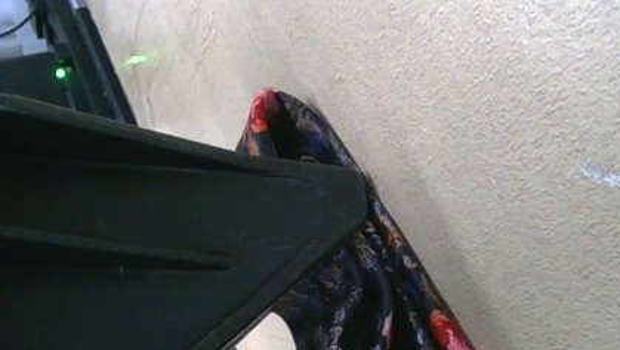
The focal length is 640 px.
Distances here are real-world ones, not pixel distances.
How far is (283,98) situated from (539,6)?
8.6 centimetres

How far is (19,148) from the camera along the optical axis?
4.87 inches

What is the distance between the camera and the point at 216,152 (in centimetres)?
13.6

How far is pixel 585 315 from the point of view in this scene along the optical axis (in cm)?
9.9

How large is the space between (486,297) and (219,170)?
61 millimetres

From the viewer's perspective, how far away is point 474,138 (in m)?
0.113

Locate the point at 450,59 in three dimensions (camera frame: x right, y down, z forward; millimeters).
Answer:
(25, -20, 113)

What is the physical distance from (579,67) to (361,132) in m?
0.065

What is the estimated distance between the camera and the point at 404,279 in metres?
0.135

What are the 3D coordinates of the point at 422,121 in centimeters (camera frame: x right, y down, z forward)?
(2.2, -1.0, 12.5)

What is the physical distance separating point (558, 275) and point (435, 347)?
1.41 inches

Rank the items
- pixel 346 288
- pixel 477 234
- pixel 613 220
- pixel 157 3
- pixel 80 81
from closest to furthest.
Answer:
pixel 613 220 < pixel 477 234 < pixel 346 288 < pixel 157 3 < pixel 80 81

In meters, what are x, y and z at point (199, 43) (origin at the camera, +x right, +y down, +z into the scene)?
(-0.039, -0.046, 0.233)

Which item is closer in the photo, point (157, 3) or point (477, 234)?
point (477, 234)

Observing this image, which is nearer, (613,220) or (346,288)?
(613,220)

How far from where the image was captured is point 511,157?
10.6 cm

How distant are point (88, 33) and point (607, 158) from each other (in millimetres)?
379

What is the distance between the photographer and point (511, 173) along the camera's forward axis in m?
0.107

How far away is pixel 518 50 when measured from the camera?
0.098m

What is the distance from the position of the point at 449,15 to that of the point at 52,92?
0.348 m

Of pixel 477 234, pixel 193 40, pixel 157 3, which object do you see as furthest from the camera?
pixel 157 3

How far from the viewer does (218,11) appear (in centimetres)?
20.8

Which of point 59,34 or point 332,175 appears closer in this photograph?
point 332,175
